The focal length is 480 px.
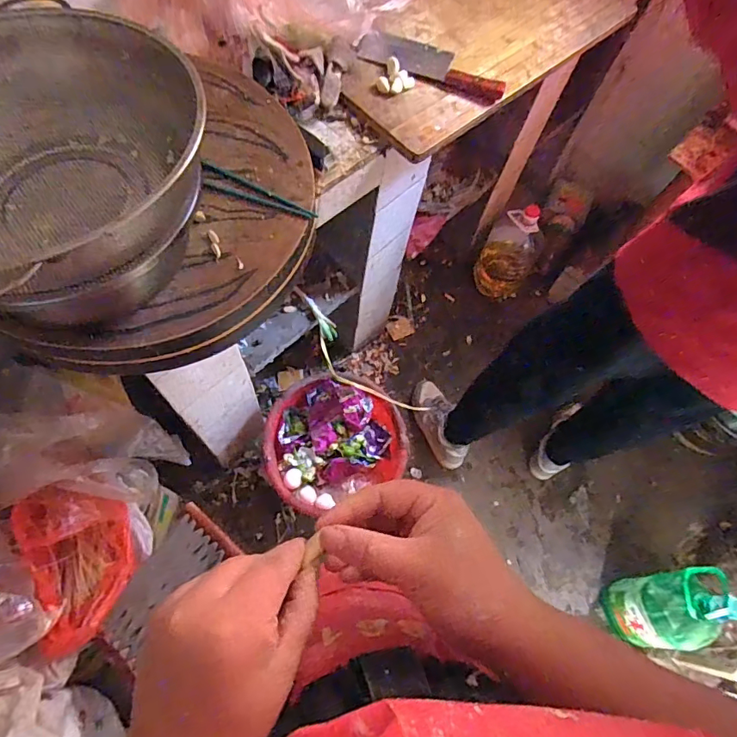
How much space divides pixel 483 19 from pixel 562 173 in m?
1.002

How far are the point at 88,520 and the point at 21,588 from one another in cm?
17.0

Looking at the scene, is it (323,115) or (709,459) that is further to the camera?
(709,459)

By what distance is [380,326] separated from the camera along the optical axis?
1512 millimetres

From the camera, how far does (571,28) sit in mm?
922

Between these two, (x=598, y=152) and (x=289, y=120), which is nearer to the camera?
(x=289, y=120)

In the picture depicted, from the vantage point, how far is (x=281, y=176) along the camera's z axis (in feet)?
2.073

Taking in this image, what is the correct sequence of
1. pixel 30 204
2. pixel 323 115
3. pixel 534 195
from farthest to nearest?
pixel 534 195 > pixel 323 115 > pixel 30 204

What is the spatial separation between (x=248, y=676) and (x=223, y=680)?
12 millimetres

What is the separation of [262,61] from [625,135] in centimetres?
136.6

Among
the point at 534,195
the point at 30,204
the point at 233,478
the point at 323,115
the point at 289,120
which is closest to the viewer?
the point at 30,204

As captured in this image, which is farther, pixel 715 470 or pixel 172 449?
pixel 715 470

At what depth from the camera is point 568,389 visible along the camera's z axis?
146.7 centimetres

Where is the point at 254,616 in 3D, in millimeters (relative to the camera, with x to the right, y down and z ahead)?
(-53, 116, 226)

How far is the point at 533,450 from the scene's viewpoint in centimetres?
143.5

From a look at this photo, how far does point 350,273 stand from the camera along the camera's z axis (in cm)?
115.5

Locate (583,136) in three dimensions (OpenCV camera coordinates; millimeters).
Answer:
(752, -812, 1691)

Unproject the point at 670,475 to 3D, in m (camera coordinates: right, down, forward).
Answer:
(0.923, 0.328, 1.477)

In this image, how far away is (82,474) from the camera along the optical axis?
861 mm

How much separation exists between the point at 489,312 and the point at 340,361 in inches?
22.30

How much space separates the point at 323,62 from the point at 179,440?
0.806m

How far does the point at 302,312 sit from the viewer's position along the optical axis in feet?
3.637

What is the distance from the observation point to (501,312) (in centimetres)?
167.1
